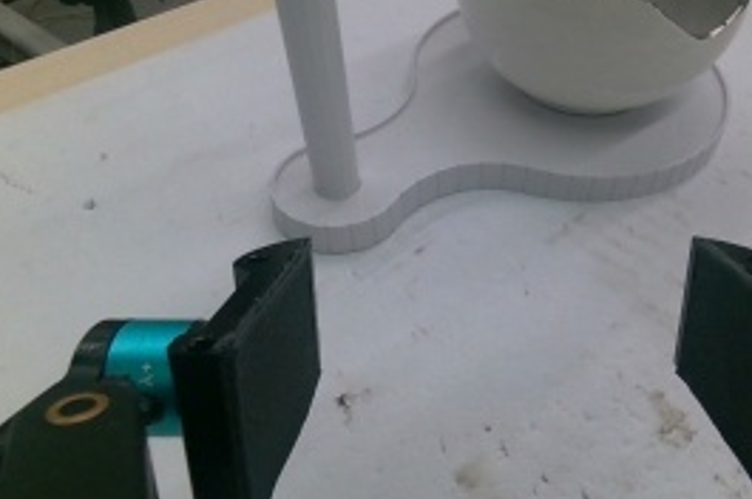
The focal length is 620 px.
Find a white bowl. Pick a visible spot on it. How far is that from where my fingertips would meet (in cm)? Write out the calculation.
Where the fingertips would meet: at (498, 315), depth ≈ 11.4 cm
White bowl: at (597, 35), depth ≈ 24.4 cm
Ahead = object depth - fingertip depth = 24.4 - 11.4 = 13.0 cm
Right of the fingertips ≈ 5.0 cm
Down from the fingertips ≈ -10.3 cm
Total distance = √(ahead² + right² + down²) = √(13.0² + 5.0² + (-10.3)²) = 17.3 cm
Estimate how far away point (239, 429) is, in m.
0.07
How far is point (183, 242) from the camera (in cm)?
26.1
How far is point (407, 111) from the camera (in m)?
0.30
